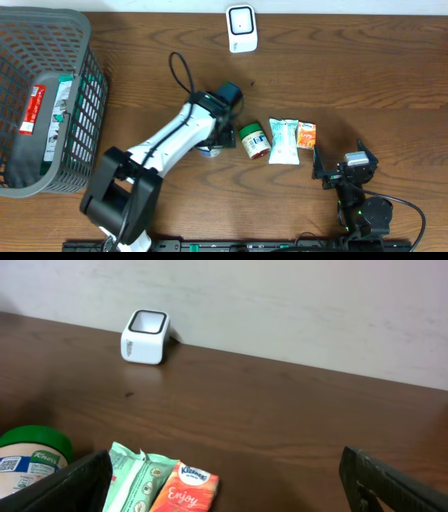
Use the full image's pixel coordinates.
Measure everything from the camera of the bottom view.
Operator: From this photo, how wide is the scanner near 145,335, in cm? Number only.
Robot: 9.4
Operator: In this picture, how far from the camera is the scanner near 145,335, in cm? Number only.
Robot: 46.9
